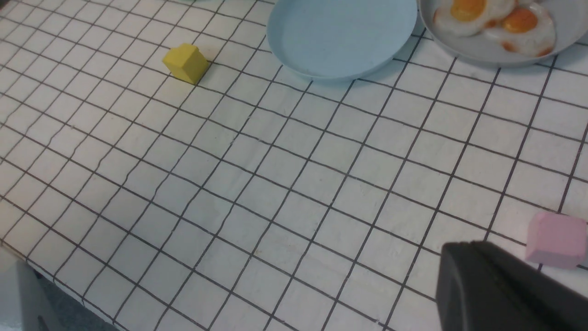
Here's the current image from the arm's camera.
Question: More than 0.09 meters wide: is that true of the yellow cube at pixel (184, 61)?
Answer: No.

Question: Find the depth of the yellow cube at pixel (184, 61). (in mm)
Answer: Along the camera's viewing axis, the yellow cube at pixel (184, 61) is 533 millimeters out.

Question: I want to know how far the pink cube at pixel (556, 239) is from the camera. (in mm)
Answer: The z-distance from the camera to the pink cube at pixel (556, 239) is 333 millimeters.

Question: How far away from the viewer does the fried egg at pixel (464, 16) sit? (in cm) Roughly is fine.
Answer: The z-distance from the camera to the fried egg at pixel (464, 16) is 49 centimeters.

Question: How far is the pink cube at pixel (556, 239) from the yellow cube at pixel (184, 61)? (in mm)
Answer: The real-world distance between the pink cube at pixel (556, 239) and the yellow cube at pixel (184, 61) is approximately 450 millimeters.

